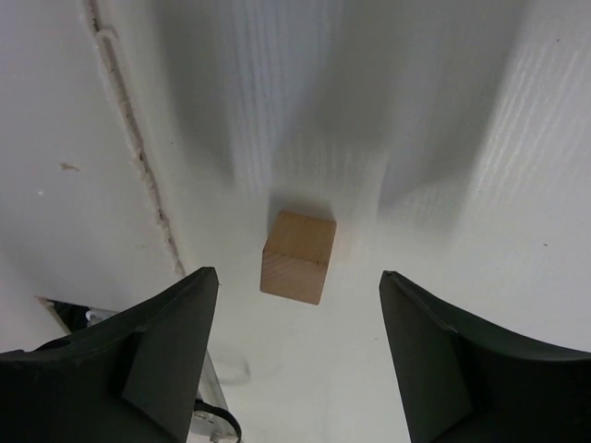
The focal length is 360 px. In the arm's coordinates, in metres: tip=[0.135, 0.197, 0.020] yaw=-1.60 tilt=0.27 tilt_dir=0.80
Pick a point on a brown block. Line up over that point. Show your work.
Brown block: at (298, 246)
Where the gripper would land: (302, 254)
Gap right in the image ≈ -0.002 m
Gap up in the image ≈ 0.001 m
Image right, in the arm's axes = (cos(yaw), sin(yaw)) = (cos(-1.60), sin(-1.60)) = (-0.029, -1.000)
Image up, in the arm's axes = (-sin(yaw), cos(yaw)) = (1.000, -0.029)
Move = gap right × image right + gap up × image up = -0.002 × (-0.029, -1.000) + 0.001 × (1.000, -0.029) = (0.001, 0.002) m
New position = tip + move = (0.135, 0.197) + (0.001, 0.002) = (0.136, 0.199) m
Distance to move = √(0.001² + 0.002²) = 0.002 m
Lined up before moving (within 0.02 m)? 0.002 < 0.02, so yes
